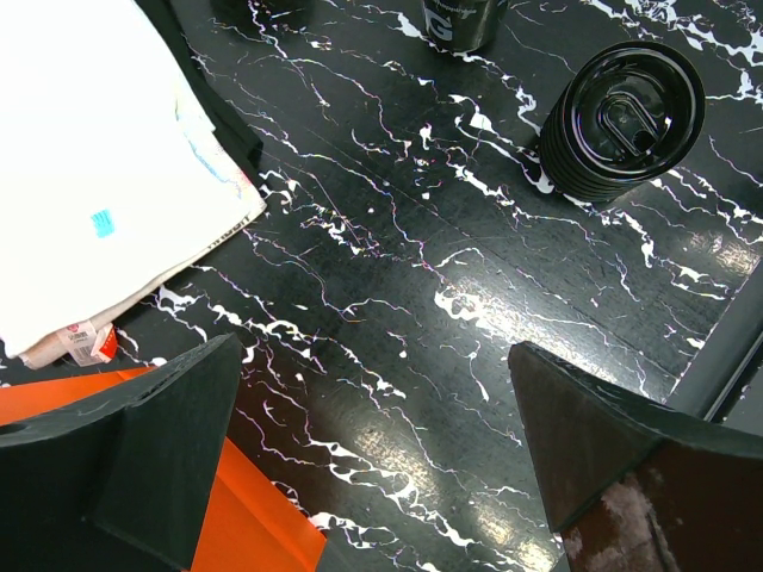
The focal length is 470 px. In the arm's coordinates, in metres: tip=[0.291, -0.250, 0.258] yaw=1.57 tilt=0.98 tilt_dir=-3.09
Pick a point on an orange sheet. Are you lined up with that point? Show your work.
Orange sheet: at (227, 524)
Spot straight below the gripper: (401, 346)
Gap right in the picture: about -0.112 m
Gap up in the picture: about -0.120 m
Picture right, in the arm's axes = (cos(yaw), sin(yaw)) = (cos(1.57), sin(1.57)) = (0.001, 1.000)
Picture up, in the arm's axes = (-sin(yaw), cos(yaw)) = (-1.000, 0.001)
Move = gap right * picture right + gap up * picture up = -0.112 * (0.001, 1.000) + (-0.120) * (-1.000, 0.001) = (0.120, -0.112) m
Goal = tip + move = (0.291, -0.250) + (0.120, -0.112) = (0.411, -0.362) m
Length of the move = sqrt(0.120^2 + (-0.112)^2) = 0.164 m
Lined up (within 0.02 m)? 0.164 >= 0.02, so no
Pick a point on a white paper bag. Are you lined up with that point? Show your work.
White paper bag: at (84, 155)
Spot straight below the gripper: (401, 346)
Gap right in the picture: about -0.261 m
Gap up in the picture: about 0.151 m
Picture right, in the arm's axes = (cos(yaw), sin(yaw)) = (cos(1.57), sin(1.57)) = (0.001, 1.000)
Picture up, in the arm's axes = (-sin(yaw), cos(yaw)) = (-1.000, 0.001)
Move = gap right * picture right + gap up * picture up = -0.261 * (0.001, 1.000) + 0.151 * (-1.000, 0.001) = (-0.151, -0.261) m
Goal = tip + move = (0.291, -0.250) + (-0.151, -0.261) = (0.140, -0.511) m
Length of the move = sqrt((-0.151)^2 + (-0.261)^2) = 0.302 m
Lined up (within 0.02 m)? 0.302 >= 0.02, so no
